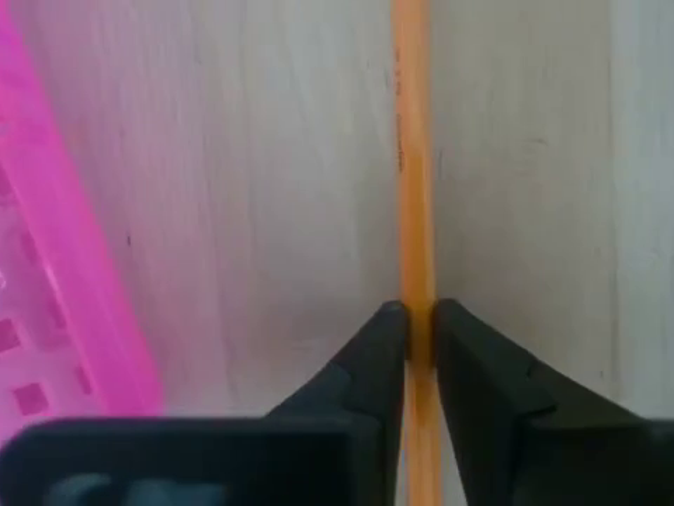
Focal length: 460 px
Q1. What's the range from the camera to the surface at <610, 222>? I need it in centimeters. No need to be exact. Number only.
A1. 7

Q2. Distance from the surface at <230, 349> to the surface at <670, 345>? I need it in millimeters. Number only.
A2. 80

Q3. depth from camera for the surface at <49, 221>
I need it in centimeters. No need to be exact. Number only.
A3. 9

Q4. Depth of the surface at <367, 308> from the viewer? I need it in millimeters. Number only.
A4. 85

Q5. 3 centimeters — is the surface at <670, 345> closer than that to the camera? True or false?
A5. False

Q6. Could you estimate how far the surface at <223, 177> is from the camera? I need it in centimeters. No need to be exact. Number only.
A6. 8

